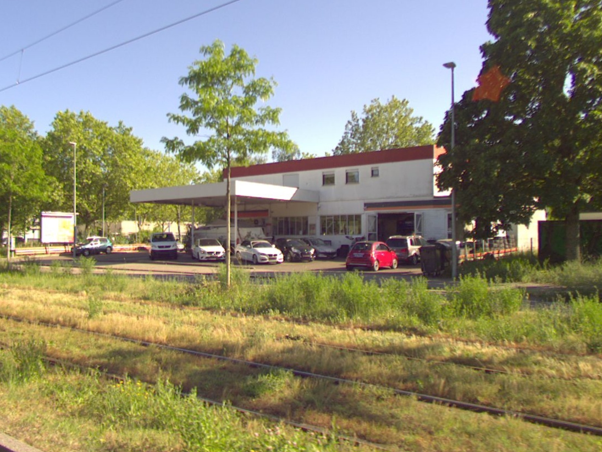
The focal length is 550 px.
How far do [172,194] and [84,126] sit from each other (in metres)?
23.2

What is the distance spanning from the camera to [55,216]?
157ft

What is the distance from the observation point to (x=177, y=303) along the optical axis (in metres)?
11.9

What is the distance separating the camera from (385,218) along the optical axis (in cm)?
4297

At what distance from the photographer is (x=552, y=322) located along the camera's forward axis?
353 inches

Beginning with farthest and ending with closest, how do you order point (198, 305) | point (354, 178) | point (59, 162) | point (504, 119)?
point (59, 162) → point (354, 178) → point (504, 119) → point (198, 305)

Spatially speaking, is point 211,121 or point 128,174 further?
point 128,174

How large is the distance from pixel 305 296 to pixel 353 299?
1475mm

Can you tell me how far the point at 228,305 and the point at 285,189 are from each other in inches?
1102

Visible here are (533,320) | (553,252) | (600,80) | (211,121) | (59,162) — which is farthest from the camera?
(59,162)

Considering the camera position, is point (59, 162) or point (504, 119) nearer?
point (504, 119)

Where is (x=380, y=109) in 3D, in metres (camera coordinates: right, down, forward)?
(9.87, -14.51, 72.84)

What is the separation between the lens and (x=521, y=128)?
23.7 m

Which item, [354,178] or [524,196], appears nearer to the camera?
[524,196]

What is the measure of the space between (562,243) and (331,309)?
19969mm

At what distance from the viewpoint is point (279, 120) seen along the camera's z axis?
13.6 m

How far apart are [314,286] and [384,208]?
2942 cm

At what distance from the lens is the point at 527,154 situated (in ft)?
71.6

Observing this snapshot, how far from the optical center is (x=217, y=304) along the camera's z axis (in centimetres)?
1140

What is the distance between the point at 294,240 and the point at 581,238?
17567 millimetres

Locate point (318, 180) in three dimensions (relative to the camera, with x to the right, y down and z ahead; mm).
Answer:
(1189, -3360, 42734)

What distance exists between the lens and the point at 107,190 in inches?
2437

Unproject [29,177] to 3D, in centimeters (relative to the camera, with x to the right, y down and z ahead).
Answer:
(-1072, -186, 2043)
